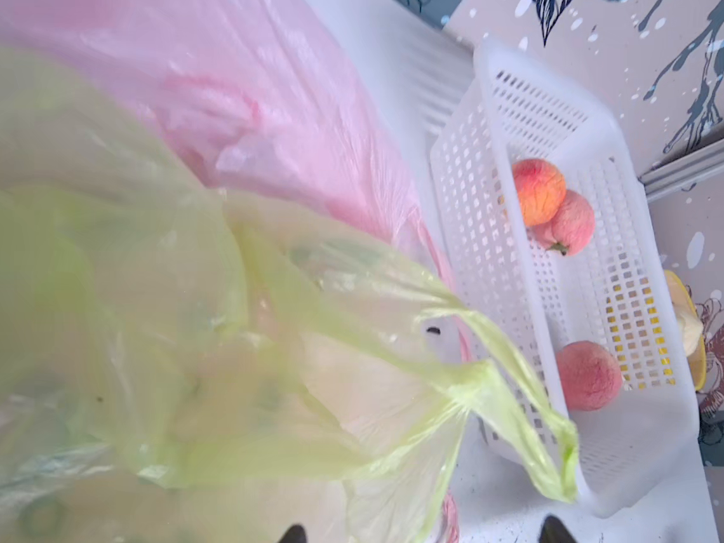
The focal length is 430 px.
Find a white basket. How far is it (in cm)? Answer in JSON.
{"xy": [557, 300], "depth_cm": 50.6}
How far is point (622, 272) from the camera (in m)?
0.488
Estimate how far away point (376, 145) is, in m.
0.327
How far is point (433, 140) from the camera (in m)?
0.430
